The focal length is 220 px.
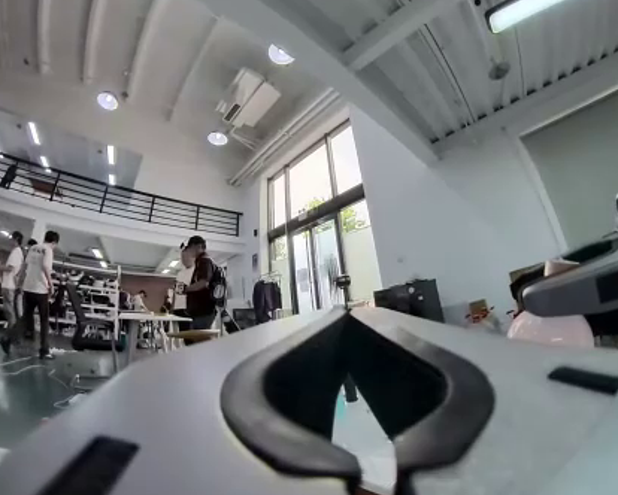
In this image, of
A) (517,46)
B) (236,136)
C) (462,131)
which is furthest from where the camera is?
(236,136)

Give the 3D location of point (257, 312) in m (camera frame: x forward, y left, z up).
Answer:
(5.767, 1.301, -1.644)

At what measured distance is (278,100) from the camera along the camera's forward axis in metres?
5.200

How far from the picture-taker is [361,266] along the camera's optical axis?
4.097m

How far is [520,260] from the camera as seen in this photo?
6.319ft

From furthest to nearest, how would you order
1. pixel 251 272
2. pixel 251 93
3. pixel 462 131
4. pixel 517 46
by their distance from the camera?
pixel 251 272, pixel 251 93, pixel 462 131, pixel 517 46

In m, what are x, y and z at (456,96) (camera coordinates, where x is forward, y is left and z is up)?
(1.752, -1.586, 1.622)

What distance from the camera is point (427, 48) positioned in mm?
1254

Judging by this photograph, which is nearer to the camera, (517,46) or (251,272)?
(517,46)

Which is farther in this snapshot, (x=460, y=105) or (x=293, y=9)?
(x=460, y=105)

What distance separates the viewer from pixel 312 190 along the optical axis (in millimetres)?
5359

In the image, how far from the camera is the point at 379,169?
3.407 metres

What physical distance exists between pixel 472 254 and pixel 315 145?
4.510 m

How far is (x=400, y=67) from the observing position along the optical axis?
1491mm

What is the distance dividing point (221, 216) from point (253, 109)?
3.445 metres

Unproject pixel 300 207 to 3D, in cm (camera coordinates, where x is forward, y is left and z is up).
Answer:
(565.5, 22.1, 99.3)

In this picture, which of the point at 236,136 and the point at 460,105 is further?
the point at 236,136

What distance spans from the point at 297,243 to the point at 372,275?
2.268 metres

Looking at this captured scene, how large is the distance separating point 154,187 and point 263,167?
3.167 meters

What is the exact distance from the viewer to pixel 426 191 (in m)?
2.809

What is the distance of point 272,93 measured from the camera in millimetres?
4379

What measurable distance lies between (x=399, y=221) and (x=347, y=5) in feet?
9.023

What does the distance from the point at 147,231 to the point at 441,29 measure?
6.790 metres
